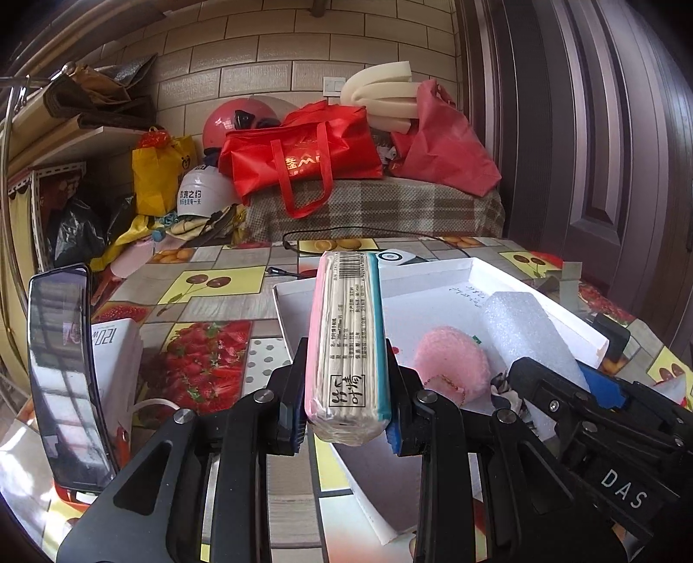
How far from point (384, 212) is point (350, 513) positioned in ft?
2.104

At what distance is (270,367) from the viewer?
0.742 ft

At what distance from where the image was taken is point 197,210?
0.652 meters

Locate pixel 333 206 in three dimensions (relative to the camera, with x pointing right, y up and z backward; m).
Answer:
(-0.025, 0.190, -0.642)

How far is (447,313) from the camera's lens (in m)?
0.303

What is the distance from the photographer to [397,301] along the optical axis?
32.5cm

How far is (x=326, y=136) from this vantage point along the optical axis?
0.549 metres

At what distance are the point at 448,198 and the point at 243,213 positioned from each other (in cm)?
54.7

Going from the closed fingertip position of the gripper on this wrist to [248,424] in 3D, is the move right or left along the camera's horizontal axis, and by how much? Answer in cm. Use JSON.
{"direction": "left", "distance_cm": 2.6}

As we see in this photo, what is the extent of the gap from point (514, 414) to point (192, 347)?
275 mm

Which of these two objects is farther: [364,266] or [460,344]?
[460,344]

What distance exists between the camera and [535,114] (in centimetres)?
54.9

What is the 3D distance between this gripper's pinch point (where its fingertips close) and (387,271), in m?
0.205

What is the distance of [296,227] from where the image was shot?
65.2 centimetres

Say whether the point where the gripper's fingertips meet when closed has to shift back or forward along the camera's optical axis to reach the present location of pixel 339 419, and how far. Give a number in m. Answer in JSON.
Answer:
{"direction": "back", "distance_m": 0.062}

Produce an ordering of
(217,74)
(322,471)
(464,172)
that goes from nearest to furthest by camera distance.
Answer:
(322,471) → (464,172) → (217,74)

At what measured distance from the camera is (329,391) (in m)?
0.073

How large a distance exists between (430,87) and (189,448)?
2.557 ft

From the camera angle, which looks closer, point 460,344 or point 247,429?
point 247,429

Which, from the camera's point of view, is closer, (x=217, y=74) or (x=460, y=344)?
(x=460, y=344)

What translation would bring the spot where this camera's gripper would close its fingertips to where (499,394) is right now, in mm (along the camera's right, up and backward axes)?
(112, -45, -26)

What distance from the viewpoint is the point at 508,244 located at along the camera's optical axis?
559 mm

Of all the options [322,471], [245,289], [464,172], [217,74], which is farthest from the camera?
[217,74]

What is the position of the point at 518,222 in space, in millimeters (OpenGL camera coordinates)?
(552, 192, -695)

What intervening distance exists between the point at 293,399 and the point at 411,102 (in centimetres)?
79.8

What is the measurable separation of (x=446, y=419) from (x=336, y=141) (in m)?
0.623

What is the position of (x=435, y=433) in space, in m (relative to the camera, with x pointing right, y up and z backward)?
(0.025, -0.040, -0.061)
